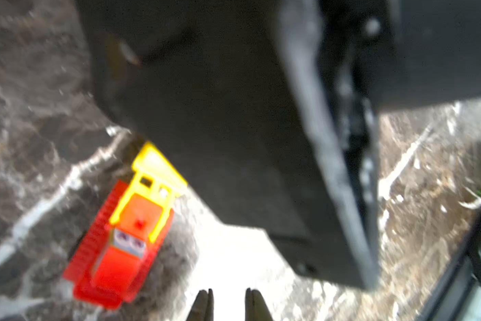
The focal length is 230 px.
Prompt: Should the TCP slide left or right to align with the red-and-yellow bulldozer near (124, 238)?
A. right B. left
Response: B.

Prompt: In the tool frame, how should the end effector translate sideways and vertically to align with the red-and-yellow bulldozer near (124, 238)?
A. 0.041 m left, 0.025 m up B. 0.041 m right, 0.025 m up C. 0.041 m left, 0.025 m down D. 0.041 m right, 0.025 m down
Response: A.

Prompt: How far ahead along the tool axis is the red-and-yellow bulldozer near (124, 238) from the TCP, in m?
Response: 0.006 m

